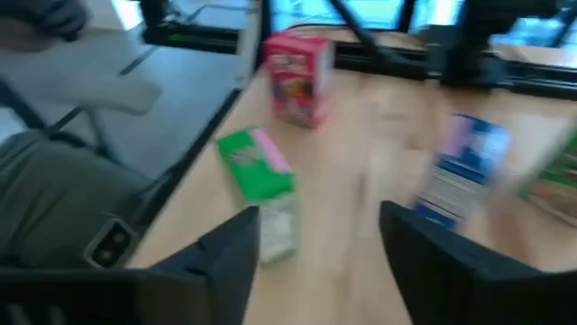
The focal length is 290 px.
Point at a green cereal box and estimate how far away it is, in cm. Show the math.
Position in the image: (255, 162)
Endpoints: (245, 200), (294, 181)
Size in the image = √((294 − 245)² + (200 − 181)²) = 53 px
Actual size ≈ 3.9 cm
Depth = focal length × actual size ÷ size in the image = 290 × 3.9 ÷ 53 = 21.3 cm
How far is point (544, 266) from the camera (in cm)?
29.1
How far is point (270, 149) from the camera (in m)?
0.236
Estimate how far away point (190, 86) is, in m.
1.934
